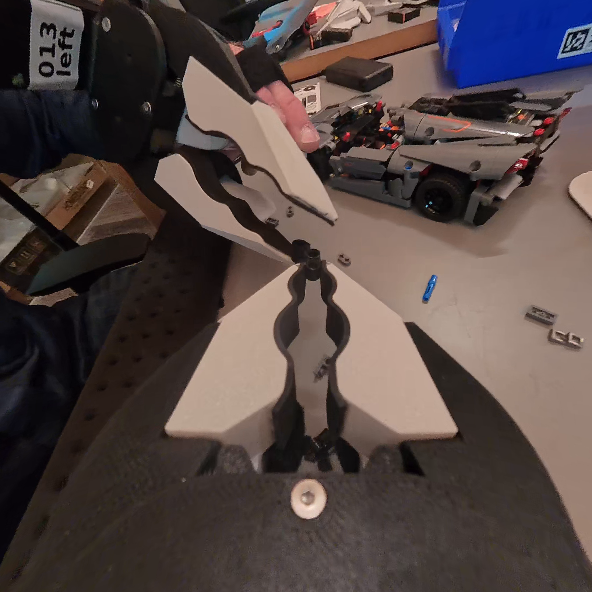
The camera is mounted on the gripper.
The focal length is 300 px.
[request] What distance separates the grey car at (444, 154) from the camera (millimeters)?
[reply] About 235mm.
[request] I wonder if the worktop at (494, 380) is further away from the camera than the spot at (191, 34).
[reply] Yep.
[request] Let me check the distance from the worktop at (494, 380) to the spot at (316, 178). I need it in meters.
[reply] About 0.165m.
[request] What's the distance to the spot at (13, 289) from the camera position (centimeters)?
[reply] About 165.4cm.
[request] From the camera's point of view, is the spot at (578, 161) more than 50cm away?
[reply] Nope.
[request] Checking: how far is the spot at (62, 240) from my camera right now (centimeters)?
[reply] About 75.1cm.
